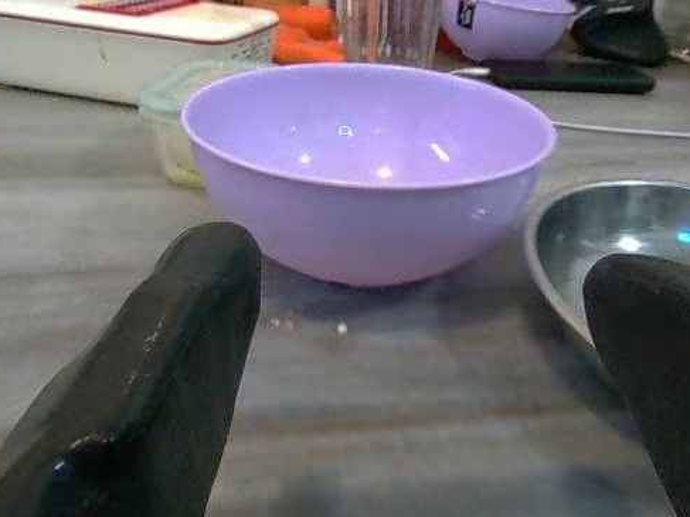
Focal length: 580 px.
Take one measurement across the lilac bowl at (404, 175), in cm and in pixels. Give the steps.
True size: about 11.3 cm
Endpoints: (201, 175), (537, 175)
Size in the image = 537 - 201 = 336 px
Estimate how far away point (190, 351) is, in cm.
6.6
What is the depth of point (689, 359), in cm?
7.5
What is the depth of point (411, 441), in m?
0.164
